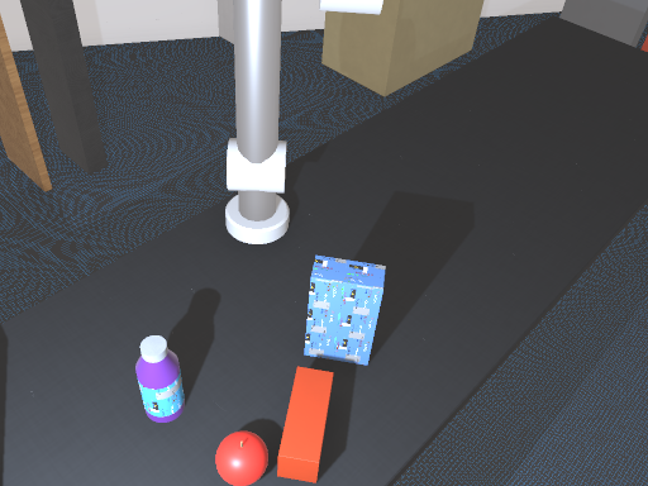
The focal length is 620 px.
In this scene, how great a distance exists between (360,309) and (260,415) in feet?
0.628

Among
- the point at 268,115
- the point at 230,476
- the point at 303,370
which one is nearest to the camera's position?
the point at 230,476

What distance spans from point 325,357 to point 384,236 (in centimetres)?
27.9

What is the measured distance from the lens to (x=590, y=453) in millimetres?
1741

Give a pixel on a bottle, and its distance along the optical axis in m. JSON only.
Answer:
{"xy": [160, 380], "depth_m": 0.729}

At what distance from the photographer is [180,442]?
77.5 cm

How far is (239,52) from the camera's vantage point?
82.8 centimetres

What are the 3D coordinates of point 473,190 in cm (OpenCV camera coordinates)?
(28.7, -10.1, 118.0)

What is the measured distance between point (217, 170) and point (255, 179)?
5.325ft

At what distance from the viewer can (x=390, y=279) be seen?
3.279ft

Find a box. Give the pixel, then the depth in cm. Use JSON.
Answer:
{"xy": [343, 309], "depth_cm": 80.0}

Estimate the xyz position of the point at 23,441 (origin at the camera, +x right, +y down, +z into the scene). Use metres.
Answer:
(-0.369, 0.243, 0.761)

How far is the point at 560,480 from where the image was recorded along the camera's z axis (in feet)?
5.506

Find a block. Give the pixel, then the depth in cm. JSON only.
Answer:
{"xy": [305, 425], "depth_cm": 74.5}

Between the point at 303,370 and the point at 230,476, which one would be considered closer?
the point at 230,476

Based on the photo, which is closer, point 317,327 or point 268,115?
point 317,327

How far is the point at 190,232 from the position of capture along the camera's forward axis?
1.043 meters

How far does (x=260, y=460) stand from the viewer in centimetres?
71.7

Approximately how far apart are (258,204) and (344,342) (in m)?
0.282

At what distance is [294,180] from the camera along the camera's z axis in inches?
45.75
